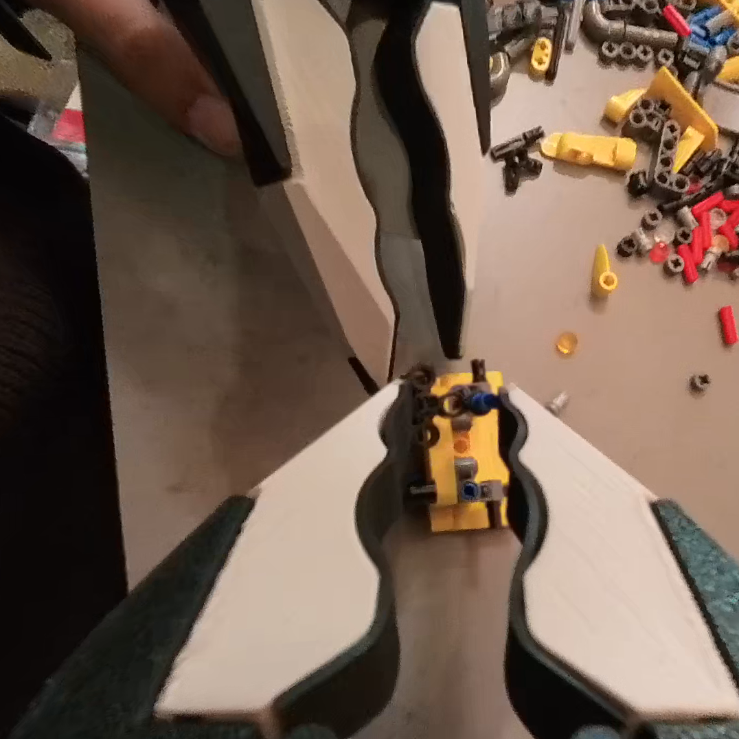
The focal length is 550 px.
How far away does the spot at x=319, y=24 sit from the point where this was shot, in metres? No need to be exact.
0.14 metres, roughly.
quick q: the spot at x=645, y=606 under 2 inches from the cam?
no
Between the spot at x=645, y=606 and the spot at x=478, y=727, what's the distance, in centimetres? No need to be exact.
roughly 14 centimetres
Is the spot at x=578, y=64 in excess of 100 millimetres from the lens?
yes
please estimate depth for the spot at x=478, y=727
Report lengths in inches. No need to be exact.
Depth: 7 inches.
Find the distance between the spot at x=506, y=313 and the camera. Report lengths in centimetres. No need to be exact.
Roughly 21 centimetres.
